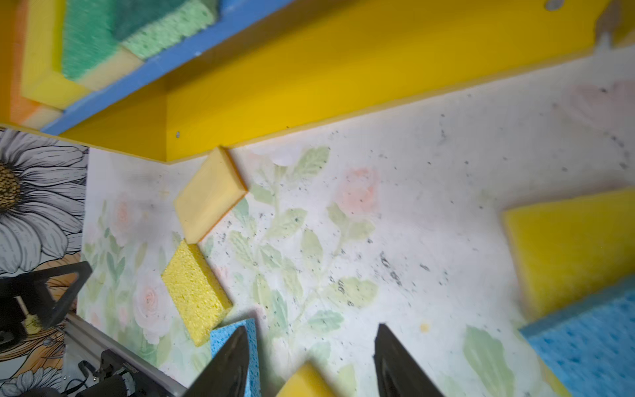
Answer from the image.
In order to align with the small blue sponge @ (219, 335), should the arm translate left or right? left
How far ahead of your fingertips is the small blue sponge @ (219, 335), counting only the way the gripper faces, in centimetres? about 12.7 cm
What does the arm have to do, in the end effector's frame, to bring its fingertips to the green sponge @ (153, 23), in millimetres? left: 81 mm, up: 117 mm, forward: 86 mm
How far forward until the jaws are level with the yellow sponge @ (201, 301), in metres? about 0.158 m
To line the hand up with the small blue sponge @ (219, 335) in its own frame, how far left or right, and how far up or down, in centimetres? left: 11.6 cm, down: 17.5 cm
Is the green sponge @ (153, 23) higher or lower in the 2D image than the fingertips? higher
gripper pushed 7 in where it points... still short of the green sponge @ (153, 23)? nope
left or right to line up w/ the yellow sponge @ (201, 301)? left
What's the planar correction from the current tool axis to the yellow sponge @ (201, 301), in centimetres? left: 14.6 cm, down: 15.1 cm
